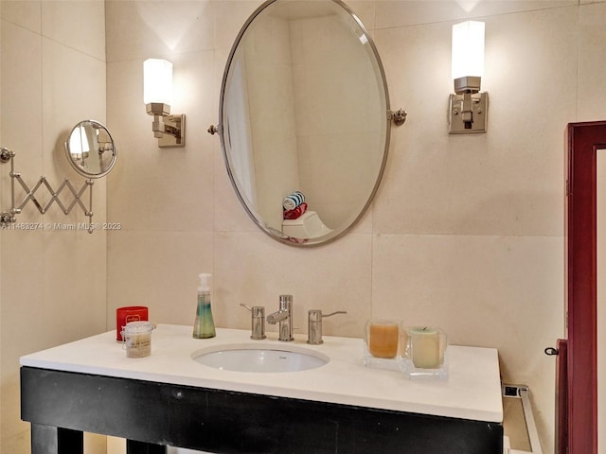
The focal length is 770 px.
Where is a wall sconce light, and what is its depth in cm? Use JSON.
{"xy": [468, 79], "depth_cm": 228.8}
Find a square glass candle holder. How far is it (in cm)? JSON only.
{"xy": [424, 353], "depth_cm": 206.9}
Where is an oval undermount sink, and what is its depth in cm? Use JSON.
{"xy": [259, 358], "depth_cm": 246.4}
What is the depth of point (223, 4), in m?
2.689
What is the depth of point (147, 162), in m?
2.814
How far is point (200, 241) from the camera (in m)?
2.745
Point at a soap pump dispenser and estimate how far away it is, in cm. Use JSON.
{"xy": [204, 310], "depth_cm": 252.0}
